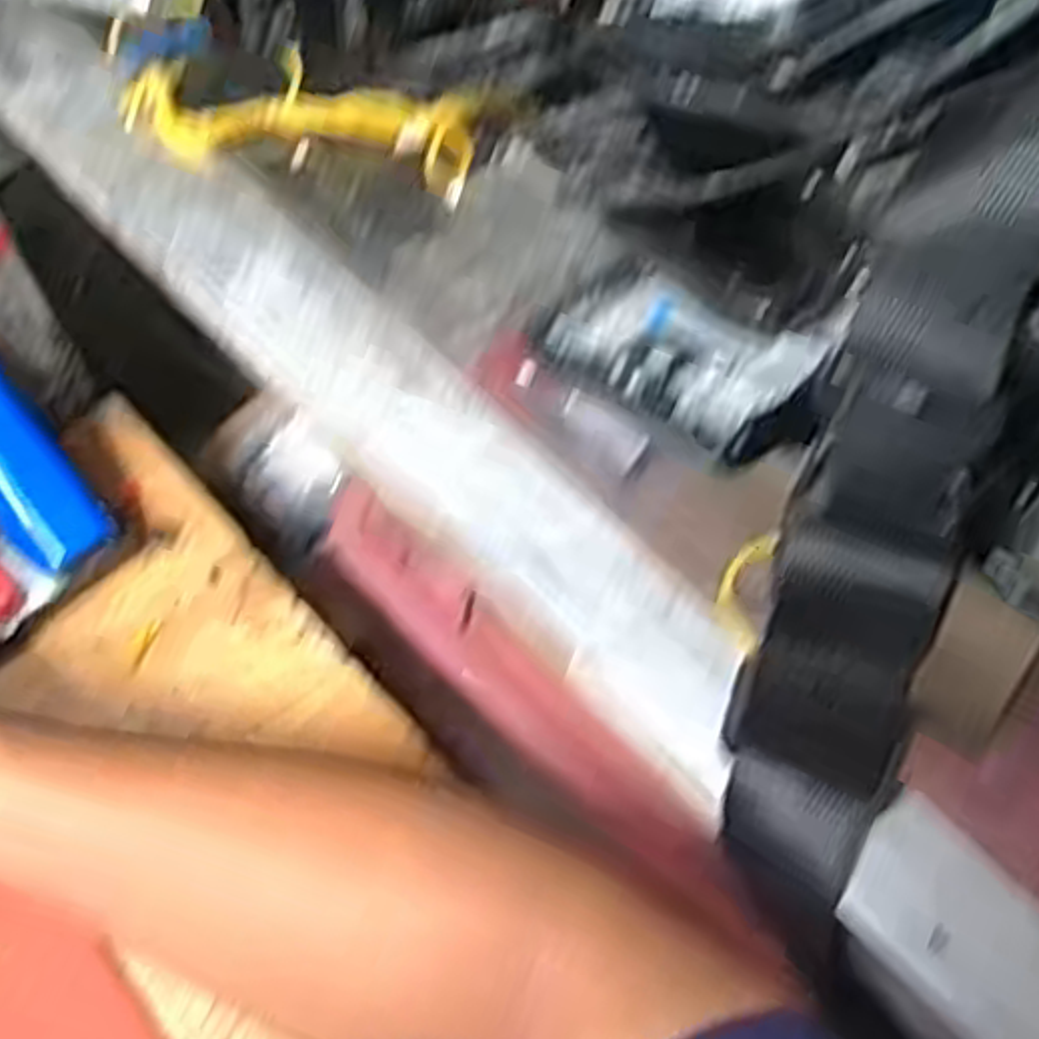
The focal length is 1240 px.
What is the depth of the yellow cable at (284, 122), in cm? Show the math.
Edges: (122, 97), (475, 151)
Physical span ~ 9.4 cm
Apparent span = sqrt((475 - 122)**2 + (151 - 97)**2) = 357 px
Depth = focal length * physical span / apparent span = 1240 * 9.4 / 357 = 32.6 cm
